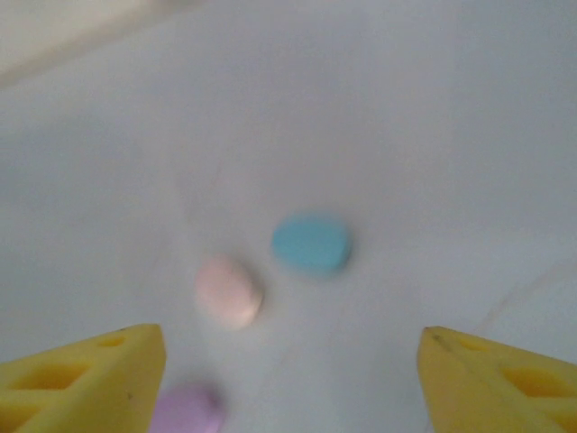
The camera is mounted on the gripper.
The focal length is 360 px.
Is the purple case at (185, 410) located more distant from the camera compared to pixel (141, 312)? True or false?
False

Pixel (325, 418) from the blue case at (311, 244), distance?
Around 121 millimetres

What's the 3D distance the purple case at (185, 410) to pixel (141, 312)?
Around 99 millimetres

Estimate, in the real 3D scene, the distance from pixel (454, 122) to pixel (296, 94).
Around 146 millimetres

From where the camera is, is pixel (172, 411) the more distant one compared to pixel (325, 418)? True or false?
True

What distance separates the blue case at (311, 244) from the camera?
Around 265 millimetres

Distance, pixel (222, 353) to pixel (275, 325)?
Around 52 millimetres

